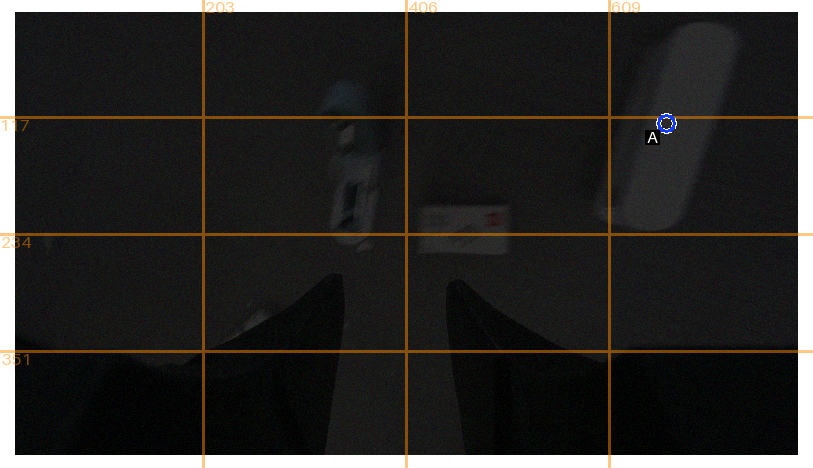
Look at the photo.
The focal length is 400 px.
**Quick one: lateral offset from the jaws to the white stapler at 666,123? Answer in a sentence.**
With respect to the gripper tips, the lateral displacement of the white stapler at 666,123 is 13.3 cm to the right.

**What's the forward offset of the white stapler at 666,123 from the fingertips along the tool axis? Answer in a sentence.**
In the pointing direction, the distance still to close between the jaws and the white stapler at 666,123 is 8.5 cm.

